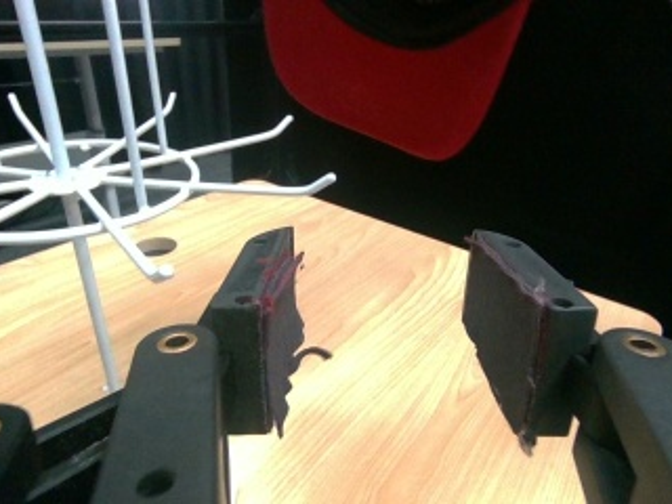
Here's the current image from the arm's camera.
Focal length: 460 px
[INFO] sensor-to-rack at pixel 64,177 distance (centimetres): 17.9
[INFO] closest to lens, pixel 307,358 or pixel 557,410: pixel 557,410
[INFO] point-to-point distance pixel 204,234–pixel 267,337 (centimetres): 53.2
[INFO] the rack at pixel 64,177 / pixel 307,358 distance (centimetres): 26.1
